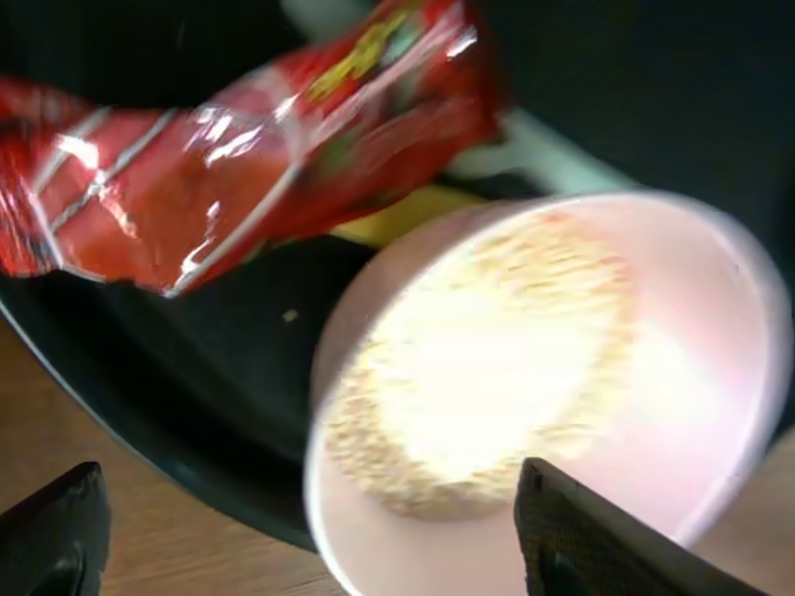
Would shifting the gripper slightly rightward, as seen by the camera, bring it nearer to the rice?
yes

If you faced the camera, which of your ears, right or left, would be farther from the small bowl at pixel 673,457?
right

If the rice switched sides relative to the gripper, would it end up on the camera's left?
yes

